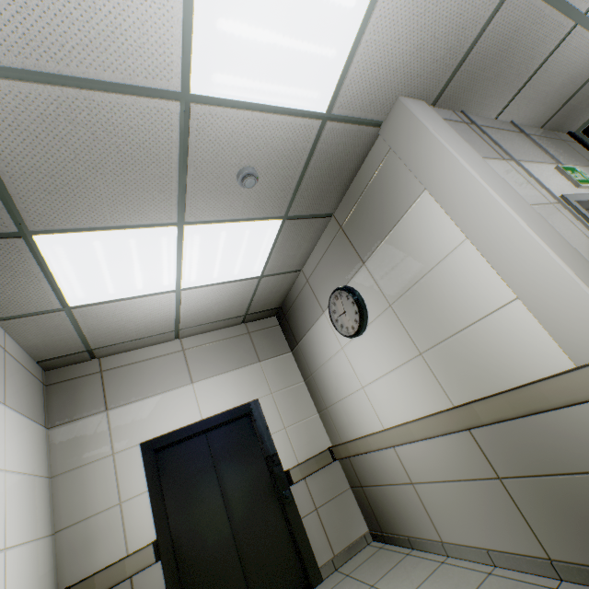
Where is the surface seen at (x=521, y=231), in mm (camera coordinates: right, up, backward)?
(1340, 372, -1739)

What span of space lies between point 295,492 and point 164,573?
61.0 inches

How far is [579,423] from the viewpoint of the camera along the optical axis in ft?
5.53

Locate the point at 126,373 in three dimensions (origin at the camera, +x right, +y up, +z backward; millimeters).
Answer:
(-2170, -1017, -3805)

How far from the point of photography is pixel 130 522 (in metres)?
3.06

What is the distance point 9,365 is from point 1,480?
969 millimetres

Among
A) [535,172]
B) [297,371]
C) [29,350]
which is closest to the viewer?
[535,172]

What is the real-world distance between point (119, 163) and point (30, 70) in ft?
1.79

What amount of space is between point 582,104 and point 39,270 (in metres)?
5.74

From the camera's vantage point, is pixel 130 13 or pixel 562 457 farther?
pixel 562 457

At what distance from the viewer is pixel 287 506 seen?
11.7 feet

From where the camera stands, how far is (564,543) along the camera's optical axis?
1.86 m

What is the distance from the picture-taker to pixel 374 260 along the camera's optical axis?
9.29 feet

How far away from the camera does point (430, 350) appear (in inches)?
97.0

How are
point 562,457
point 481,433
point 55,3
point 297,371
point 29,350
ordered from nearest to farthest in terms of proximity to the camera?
point 55,3
point 562,457
point 481,433
point 29,350
point 297,371

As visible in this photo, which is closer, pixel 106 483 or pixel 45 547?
pixel 45 547

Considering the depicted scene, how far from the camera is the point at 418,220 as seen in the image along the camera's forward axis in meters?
2.34

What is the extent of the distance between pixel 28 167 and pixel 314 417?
405 centimetres

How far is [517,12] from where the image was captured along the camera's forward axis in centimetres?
208

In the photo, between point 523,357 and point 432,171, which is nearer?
point 523,357

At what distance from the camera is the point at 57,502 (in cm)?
297

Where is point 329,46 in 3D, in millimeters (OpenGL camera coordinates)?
(212, 1485, -1763)

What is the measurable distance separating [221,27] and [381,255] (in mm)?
1982
